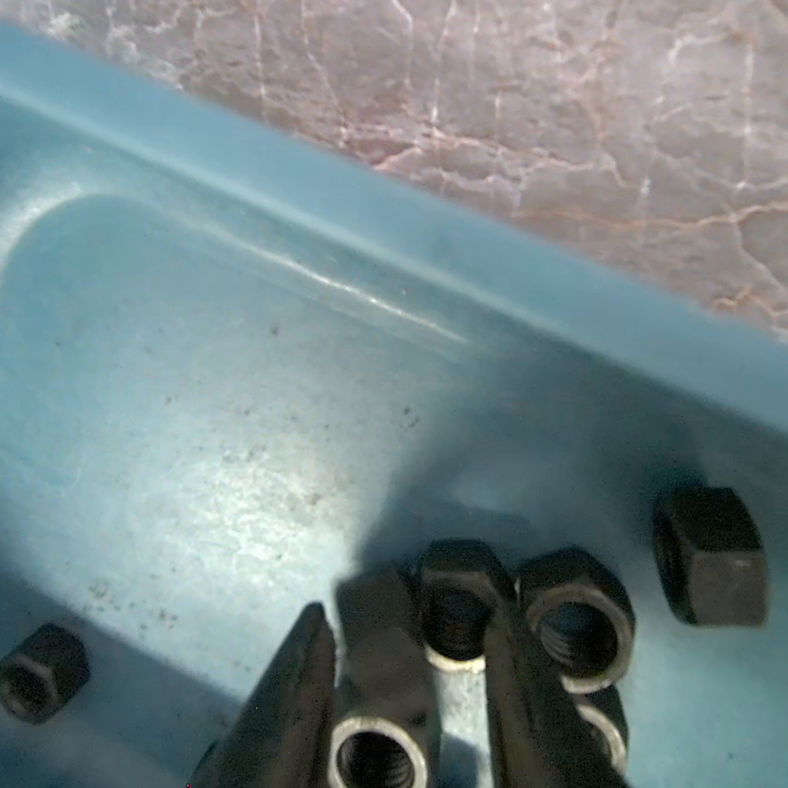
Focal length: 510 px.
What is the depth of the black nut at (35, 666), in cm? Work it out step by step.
True size ≈ 1.7 cm
Edges: (17, 646), (66, 701)
Size in pixels = √((66 − 17)² + (701 − 646)²) = 74 px
Distance from the camera = focal length × true size / size in pixels = 510 × 1.7 / 74 = 11.7 cm
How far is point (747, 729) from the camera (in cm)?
10.1
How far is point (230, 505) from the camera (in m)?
0.112
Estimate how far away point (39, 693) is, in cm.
12.3
